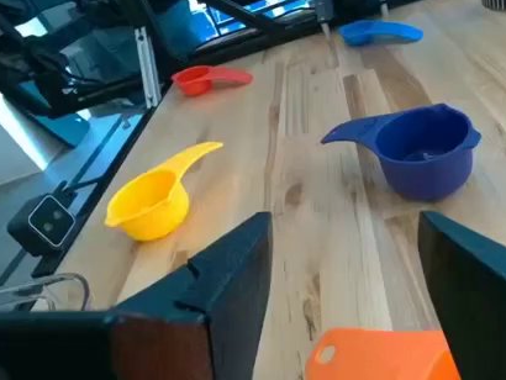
**Is the pointing axis of your fingers within 0.05 meters of the red-orange cup at x=385, y=353?**
No.

**What forward distance along the gripper's axis separates the fingertips from the red-orange cup at x=385, y=353? Use a full sentence.**
The axial distance from the jaws to the red-orange cup at x=385, y=353 is 0.039 meters.

